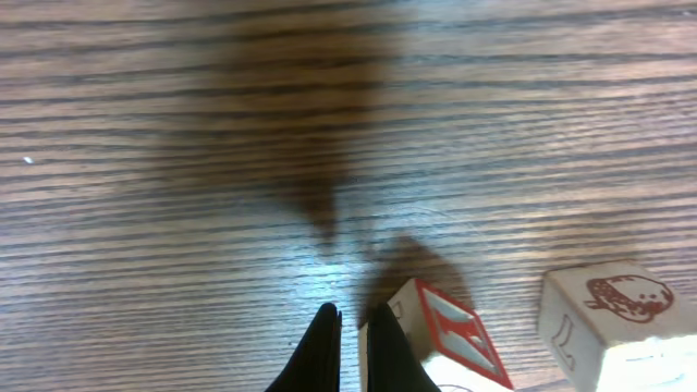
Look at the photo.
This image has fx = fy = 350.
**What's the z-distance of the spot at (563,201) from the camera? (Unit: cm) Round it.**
about 10 cm

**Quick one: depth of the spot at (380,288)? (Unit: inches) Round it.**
about 5 in

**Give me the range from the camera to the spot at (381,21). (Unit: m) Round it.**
about 0.08 m

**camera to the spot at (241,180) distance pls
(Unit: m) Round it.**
about 0.10 m

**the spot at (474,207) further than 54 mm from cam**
yes

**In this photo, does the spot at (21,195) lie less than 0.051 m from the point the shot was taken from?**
no

